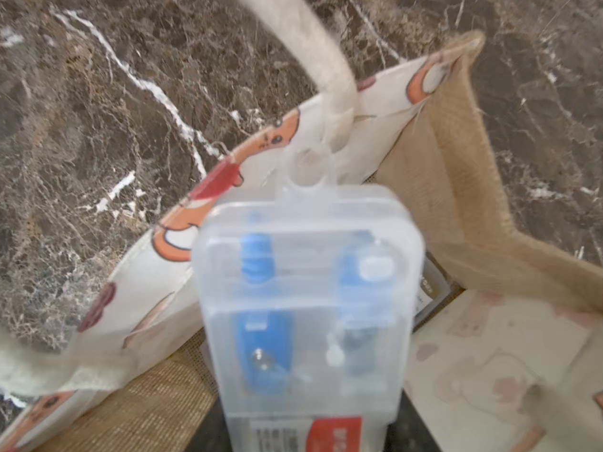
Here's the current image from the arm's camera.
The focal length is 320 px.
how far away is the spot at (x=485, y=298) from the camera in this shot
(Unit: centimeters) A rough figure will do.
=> 20 centimeters
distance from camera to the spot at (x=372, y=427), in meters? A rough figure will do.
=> 0.07 meters
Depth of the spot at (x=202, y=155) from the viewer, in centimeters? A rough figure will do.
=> 26 centimeters
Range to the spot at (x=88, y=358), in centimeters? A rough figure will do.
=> 10 centimeters
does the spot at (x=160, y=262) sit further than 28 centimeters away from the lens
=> no
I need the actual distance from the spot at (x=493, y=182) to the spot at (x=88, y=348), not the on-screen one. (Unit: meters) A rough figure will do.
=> 0.14 meters
